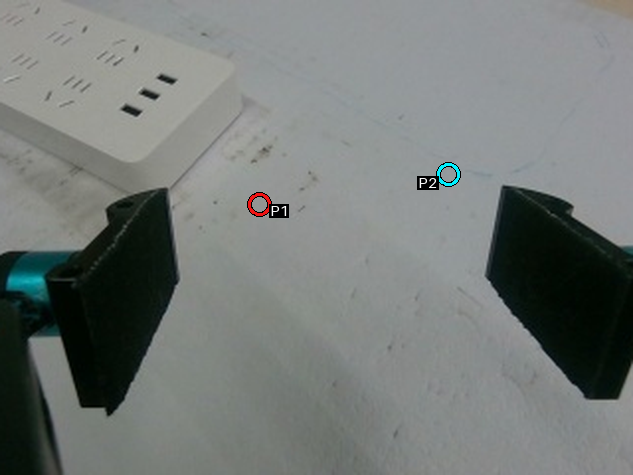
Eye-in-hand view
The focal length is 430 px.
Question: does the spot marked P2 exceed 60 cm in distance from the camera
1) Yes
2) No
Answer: 2)

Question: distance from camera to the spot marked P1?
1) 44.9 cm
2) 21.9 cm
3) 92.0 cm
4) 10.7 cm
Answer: 2)

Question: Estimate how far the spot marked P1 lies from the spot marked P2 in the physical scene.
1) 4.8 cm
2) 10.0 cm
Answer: 2)

